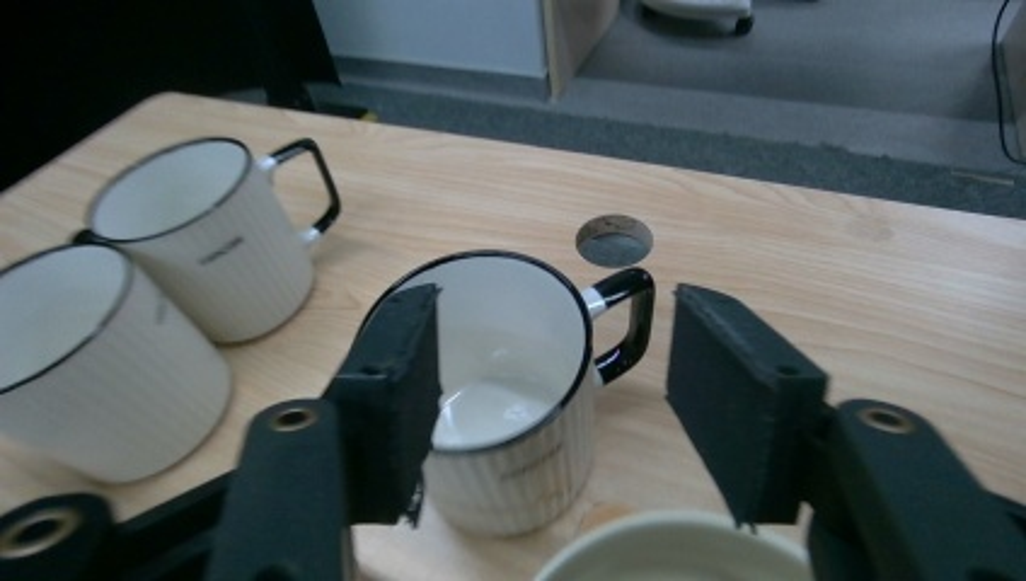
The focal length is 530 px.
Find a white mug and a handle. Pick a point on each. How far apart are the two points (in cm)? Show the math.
White mug: at (114, 376), depth ≈ 22.6 cm
Handle: at (627, 284), depth ≈ 24.2 cm
Offset across the image ≈ 22.9 cm
Depth offset = 24.2 - 22.6 = 1.6 cm
Straight-line distance = √(offset across the image² + depth offset²) = √(22.9² + 1.6²) = 23.0 cm
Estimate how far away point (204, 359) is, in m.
0.276
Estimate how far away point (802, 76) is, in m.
1.463
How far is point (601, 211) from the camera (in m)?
0.362
